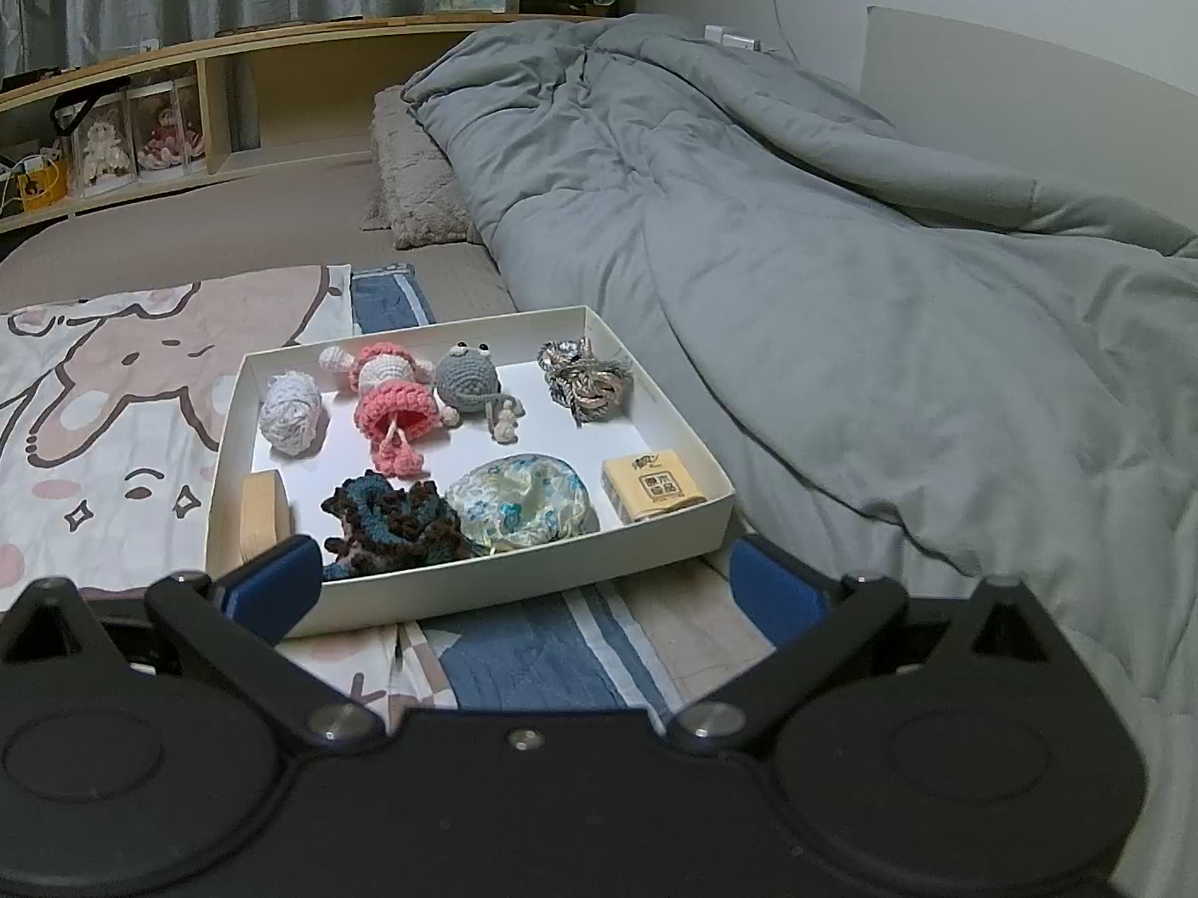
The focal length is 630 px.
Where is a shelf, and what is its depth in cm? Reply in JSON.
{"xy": [178, 75], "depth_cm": 104.4}
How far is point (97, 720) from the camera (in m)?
0.047
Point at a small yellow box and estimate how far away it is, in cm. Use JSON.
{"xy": [652, 487], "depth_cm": 40.2}
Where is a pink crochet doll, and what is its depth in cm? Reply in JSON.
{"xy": [395, 402], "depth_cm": 45.5}
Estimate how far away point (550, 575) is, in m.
0.352
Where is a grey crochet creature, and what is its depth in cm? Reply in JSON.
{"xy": [468, 376], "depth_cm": 49.3}
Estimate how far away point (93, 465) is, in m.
0.445
